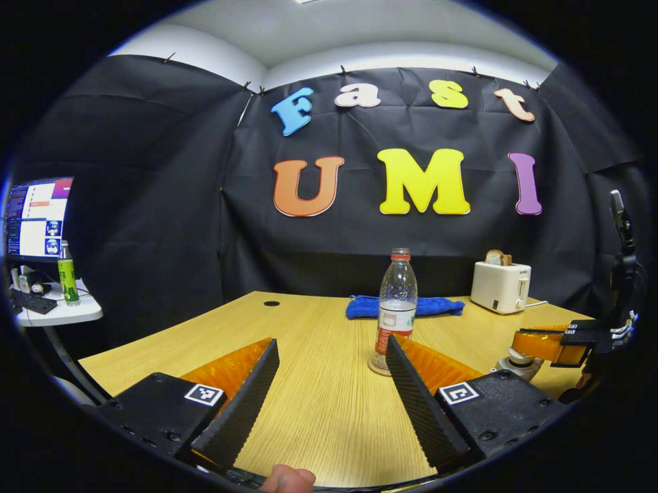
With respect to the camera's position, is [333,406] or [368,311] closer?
[333,406]

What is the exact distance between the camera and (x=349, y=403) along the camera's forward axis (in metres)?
0.20

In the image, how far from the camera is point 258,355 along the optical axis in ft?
0.38

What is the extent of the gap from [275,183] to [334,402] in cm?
85.6

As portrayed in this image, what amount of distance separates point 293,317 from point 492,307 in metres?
0.56

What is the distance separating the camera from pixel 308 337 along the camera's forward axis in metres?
0.41

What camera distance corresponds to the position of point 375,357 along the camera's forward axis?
0.30 metres

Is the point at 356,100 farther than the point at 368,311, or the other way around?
the point at 356,100

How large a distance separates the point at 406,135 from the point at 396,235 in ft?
1.54

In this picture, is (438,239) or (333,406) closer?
(333,406)

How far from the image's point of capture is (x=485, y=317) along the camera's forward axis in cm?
44.5

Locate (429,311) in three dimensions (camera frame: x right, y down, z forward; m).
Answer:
(0.263, 0.195, 0.509)

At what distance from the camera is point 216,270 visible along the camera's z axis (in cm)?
82.5

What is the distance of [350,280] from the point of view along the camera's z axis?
75.2 centimetres

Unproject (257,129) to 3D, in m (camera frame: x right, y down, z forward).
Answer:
(-0.368, -0.678, 0.922)

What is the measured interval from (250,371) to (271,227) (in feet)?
2.55

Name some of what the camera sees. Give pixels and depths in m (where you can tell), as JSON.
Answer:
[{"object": "wooden tabletop", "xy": [324, 411], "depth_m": 0.189}, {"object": "water bottle", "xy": [396, 301]}, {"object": "white toaster", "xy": [501, 287], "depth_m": 0.447}, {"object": "round coaster", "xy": [377, 369], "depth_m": 0.276}, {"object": "small white teapot", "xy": [518, 363]}]

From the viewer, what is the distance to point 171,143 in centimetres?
64.3
